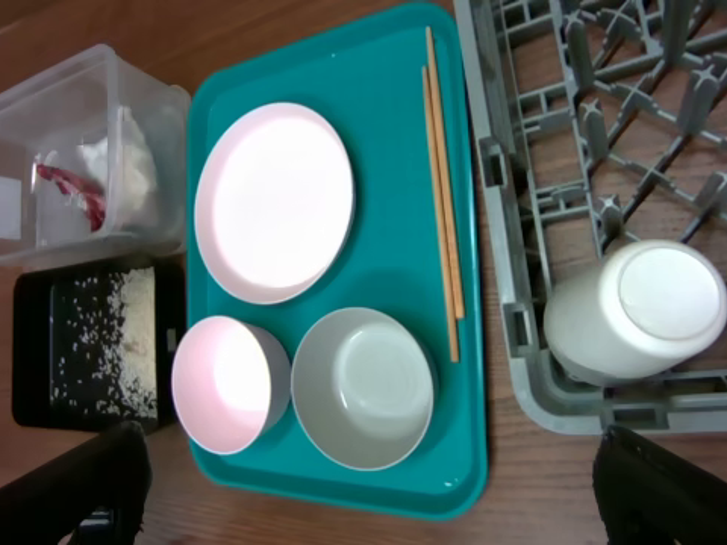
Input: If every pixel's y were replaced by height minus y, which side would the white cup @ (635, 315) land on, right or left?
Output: right
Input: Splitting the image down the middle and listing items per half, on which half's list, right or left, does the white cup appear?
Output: right
